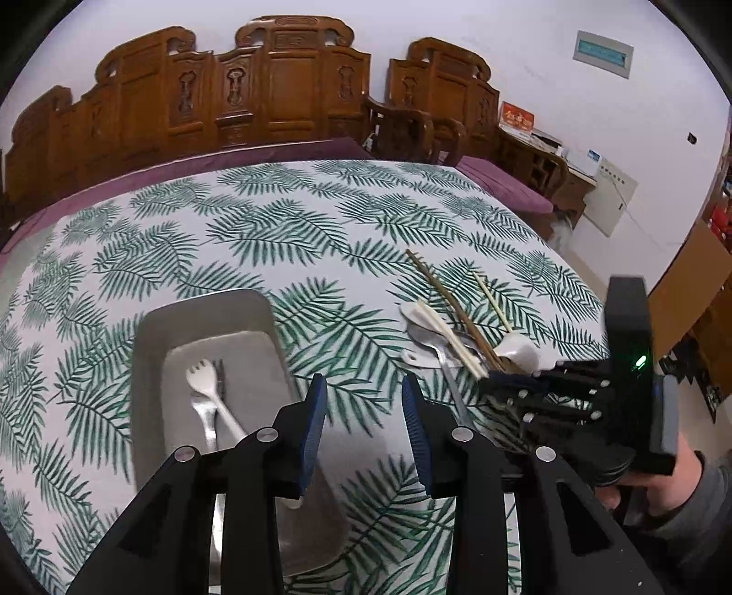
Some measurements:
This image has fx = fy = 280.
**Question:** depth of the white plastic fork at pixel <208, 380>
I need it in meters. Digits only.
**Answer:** 0.191

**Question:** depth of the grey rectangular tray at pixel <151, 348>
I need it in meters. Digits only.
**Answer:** 0.191

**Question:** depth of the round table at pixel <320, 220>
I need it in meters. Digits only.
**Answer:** 0.407

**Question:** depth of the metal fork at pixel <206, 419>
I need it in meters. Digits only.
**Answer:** 0.179

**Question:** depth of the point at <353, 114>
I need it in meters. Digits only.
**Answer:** 1.057

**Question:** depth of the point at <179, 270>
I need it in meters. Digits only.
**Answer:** 0.297

